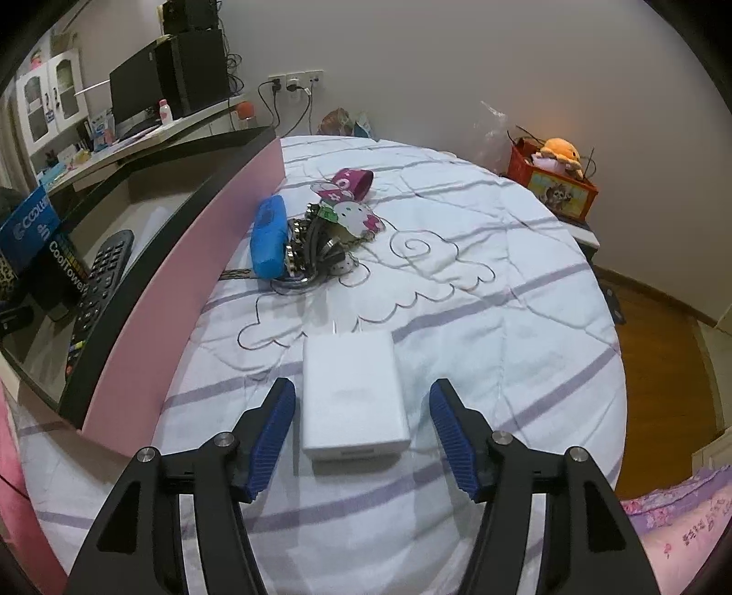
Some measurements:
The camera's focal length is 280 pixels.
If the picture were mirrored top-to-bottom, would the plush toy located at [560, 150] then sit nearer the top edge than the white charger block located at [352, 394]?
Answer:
no
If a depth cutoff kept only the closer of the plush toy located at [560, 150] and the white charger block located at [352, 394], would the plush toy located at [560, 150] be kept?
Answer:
no
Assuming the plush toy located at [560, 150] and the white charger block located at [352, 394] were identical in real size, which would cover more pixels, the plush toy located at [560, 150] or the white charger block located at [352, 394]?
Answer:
the white charger block
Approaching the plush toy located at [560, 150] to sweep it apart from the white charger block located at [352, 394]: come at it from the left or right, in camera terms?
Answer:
left
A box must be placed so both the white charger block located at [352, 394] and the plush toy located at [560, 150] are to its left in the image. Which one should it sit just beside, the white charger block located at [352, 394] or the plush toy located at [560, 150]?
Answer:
the plush toy
